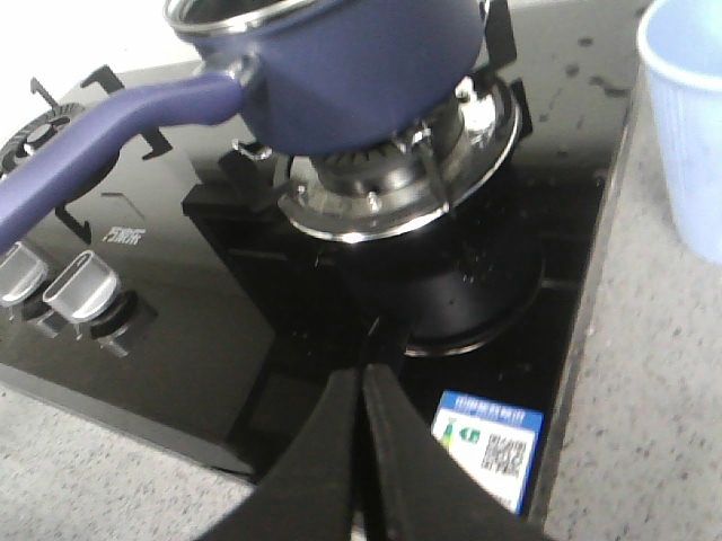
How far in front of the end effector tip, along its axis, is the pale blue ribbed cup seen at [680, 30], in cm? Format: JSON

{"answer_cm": 14}

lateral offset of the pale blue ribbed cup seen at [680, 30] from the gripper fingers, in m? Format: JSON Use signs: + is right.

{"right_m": 0.13}

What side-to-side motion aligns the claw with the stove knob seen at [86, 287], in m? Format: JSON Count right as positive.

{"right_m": -0.19}

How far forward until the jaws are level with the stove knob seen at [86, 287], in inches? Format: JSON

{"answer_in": 10}

